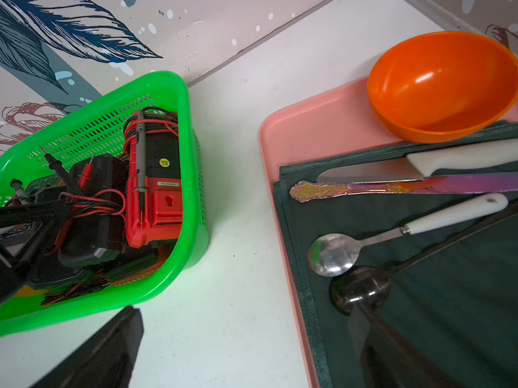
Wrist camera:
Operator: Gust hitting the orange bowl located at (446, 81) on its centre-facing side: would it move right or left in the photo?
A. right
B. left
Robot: A
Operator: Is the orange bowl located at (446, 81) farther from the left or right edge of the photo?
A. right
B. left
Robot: B
